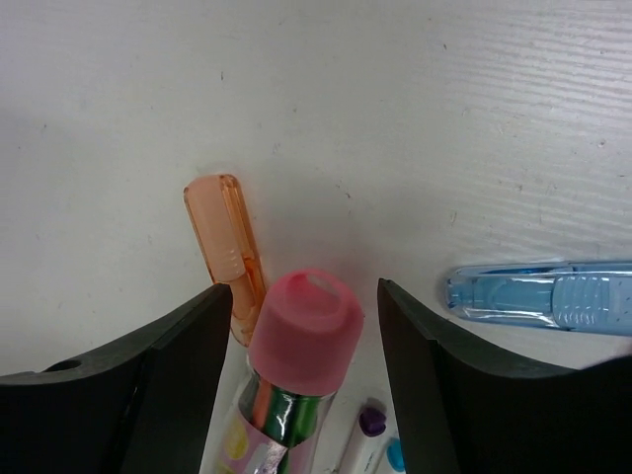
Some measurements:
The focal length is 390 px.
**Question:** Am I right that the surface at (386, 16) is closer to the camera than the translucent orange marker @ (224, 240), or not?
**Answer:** Yes.

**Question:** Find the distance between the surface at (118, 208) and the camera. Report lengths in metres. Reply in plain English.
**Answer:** The surface at (118, 208) sits 0.213 metres from the camera.

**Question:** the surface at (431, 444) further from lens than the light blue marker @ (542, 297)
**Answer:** No.

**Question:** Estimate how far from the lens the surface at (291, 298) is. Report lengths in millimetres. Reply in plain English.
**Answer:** The surface at (291, 298) sits 153 millimetres from the camera.

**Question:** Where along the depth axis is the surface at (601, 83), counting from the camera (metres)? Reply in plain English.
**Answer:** The surface at (601, 83) has a depth from the camera of 0.129 metres.

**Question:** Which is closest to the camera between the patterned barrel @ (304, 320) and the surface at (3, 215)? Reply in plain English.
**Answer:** For the patterned barrel @ (304, 320) versus the surface at (3, 215), closer to the camera is the patterned barrel @ (304, 320).

